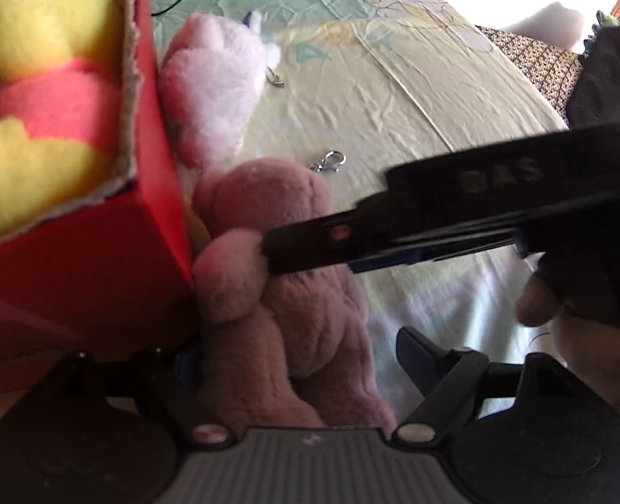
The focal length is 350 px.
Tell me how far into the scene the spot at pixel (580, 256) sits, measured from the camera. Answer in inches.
3.8 in
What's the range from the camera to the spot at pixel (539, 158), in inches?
2.8 in
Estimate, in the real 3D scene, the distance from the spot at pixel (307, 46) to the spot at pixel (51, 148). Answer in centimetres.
29.7 cm
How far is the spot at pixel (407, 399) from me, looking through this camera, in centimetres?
17.2 cm
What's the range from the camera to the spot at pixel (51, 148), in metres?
0.064 m
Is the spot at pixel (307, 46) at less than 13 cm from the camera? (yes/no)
no
